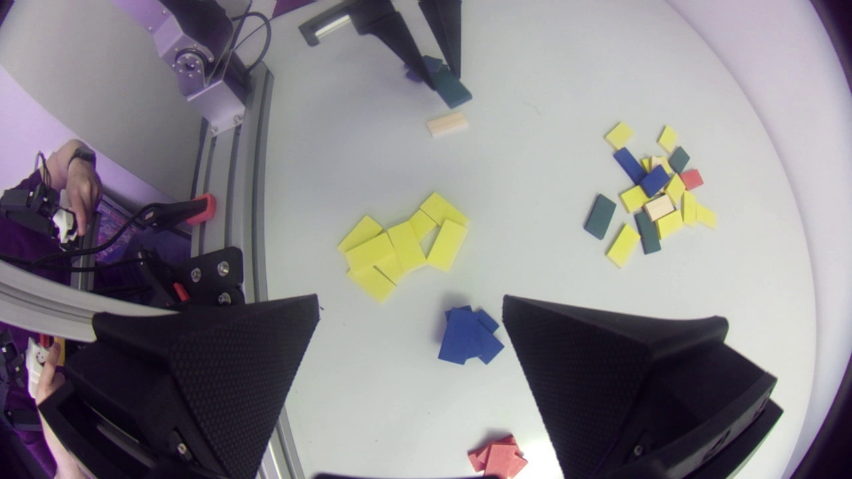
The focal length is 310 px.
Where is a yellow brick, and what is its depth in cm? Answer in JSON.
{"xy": [454, 231], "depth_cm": 25.8}
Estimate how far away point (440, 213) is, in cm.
27.2
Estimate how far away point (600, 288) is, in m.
0.23
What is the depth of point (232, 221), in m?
0.26
